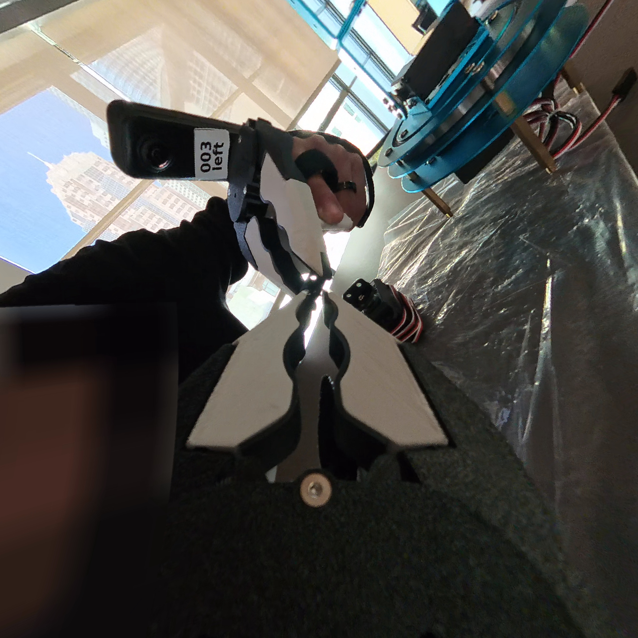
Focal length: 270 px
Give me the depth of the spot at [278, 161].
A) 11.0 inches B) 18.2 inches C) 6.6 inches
C
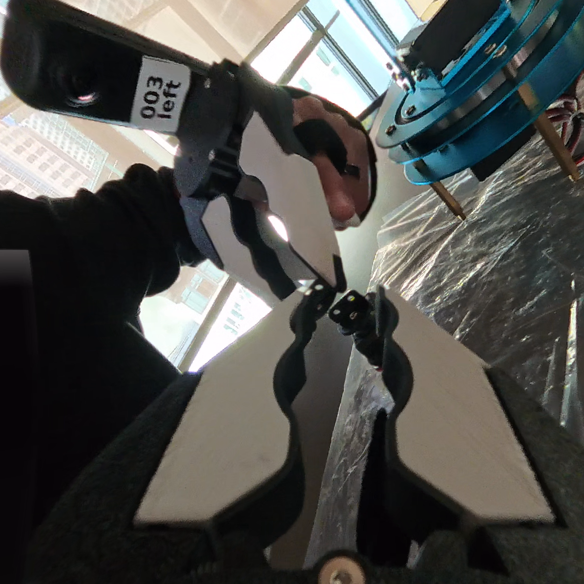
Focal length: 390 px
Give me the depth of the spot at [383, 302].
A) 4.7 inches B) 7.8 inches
A
